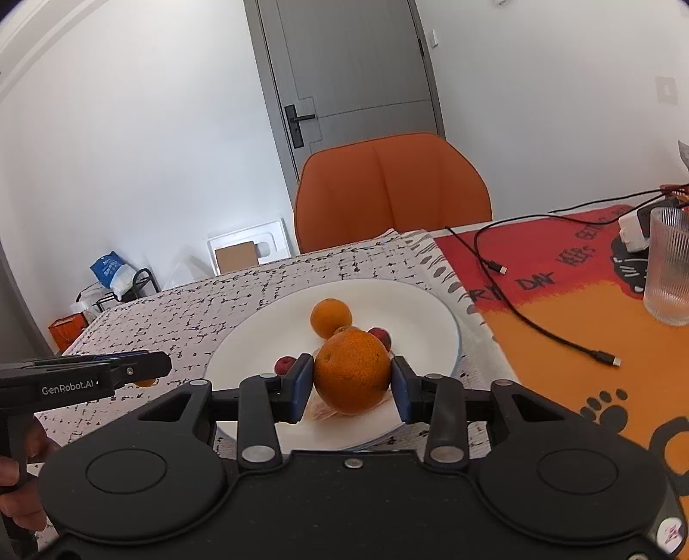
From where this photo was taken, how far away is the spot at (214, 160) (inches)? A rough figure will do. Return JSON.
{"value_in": 60}
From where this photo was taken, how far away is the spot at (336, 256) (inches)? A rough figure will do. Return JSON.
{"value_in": 19}
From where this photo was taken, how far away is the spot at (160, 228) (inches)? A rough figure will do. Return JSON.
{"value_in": 65}
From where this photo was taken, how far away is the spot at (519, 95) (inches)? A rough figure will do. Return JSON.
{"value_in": 31}
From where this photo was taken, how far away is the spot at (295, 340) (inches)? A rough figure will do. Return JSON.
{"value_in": 12}
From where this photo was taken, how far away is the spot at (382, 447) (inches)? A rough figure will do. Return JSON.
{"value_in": 8}
